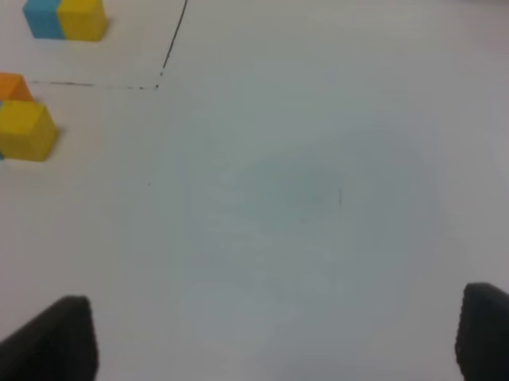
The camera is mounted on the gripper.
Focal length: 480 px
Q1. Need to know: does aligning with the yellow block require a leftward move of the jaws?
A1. Yes

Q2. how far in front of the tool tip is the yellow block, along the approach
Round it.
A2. 0.35 m

